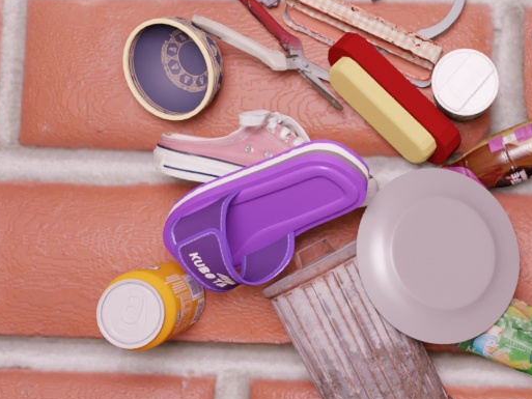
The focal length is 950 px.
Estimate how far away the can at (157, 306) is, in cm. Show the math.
Edges: (96, 307), (204, 307)
Actual span parallel to the image plane ≈ 11.2 cm
Span in pixels = 204 - 96 = 108 px
Distance from the camera = focal length * actual span / span in pixels = 950 * 11.2 / 108 = 98.5 cm
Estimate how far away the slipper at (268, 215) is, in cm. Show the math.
Edges: (170, 253), (370, 172)
Actual span parallel to the image plane ≈ 21.5 cm
Span in pixels = sqrt((370 - 170)^2 + (253 - 172)^2) = 216 px
Distance from the camera = focal length * actual span / span in pixels = 950 * 21.5 / 216 = 94.6 cm
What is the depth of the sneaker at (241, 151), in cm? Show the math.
Edges: (156, 168), (302, 127)
Actual span parallel to the image plane ≈ 16.1 cm
Span in pixels = sqrt((302 - 156)^2 + (168 - 127)^2) = 152 px
Distance from the camera = focal length * actual span / span in pixels = 950 * 16.1 / 152 = 100.6 cm
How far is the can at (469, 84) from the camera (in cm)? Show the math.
Edges: (464, 48), (464, 121)
Actual span parallel to the image plane ≈ 7.7 cm
Span in pixels = 121 - 48 = 73 px
Distance from the camera = focal length * actual span / span in pixels = 950 * 7.7 / 73 = 100.2 cm
